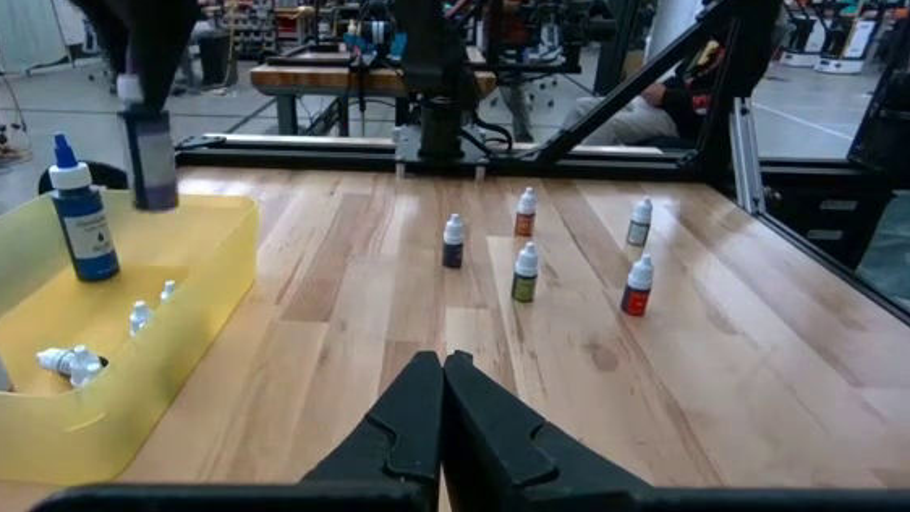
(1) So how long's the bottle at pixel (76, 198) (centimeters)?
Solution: 12.1
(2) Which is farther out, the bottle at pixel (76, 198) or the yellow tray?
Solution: bottle
